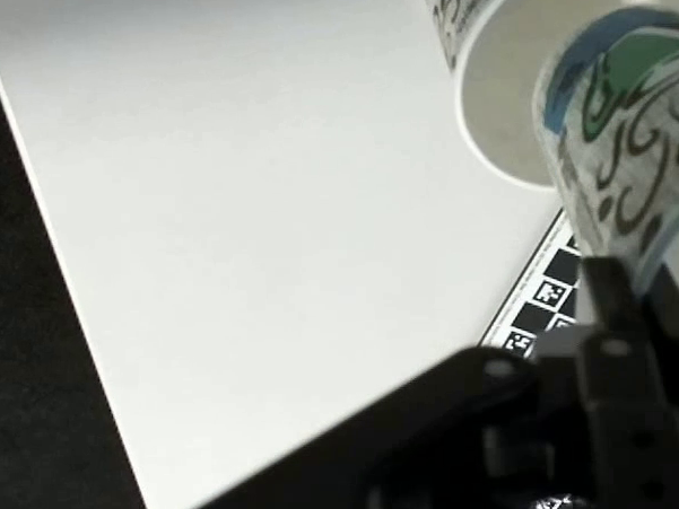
Guess how far the surface at (x=377, y=315) is from the lens. Report lengths in inches.
=> 19 inches.
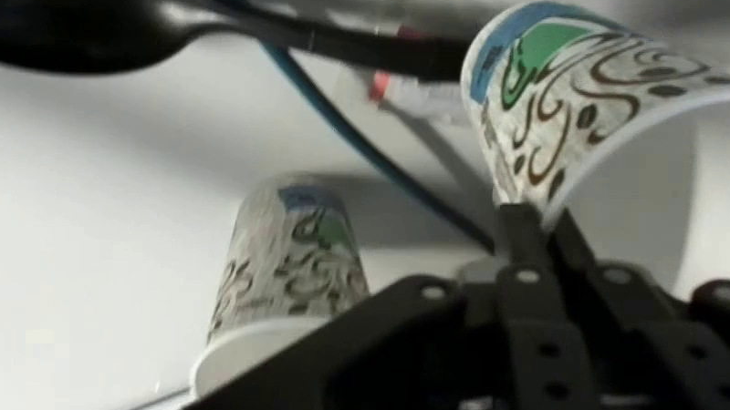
Guess how far the surface at (x=519, y=331) is from the lens. Report lengths in inches.
=> 4 inches.
